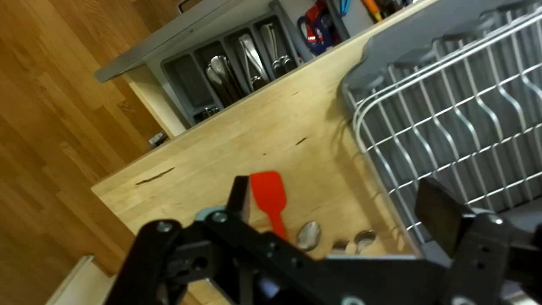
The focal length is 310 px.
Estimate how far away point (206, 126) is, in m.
0.511
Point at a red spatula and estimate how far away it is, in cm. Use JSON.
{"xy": [266, 181], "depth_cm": 54.9}
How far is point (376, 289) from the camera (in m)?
0.083
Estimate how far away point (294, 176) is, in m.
0.548
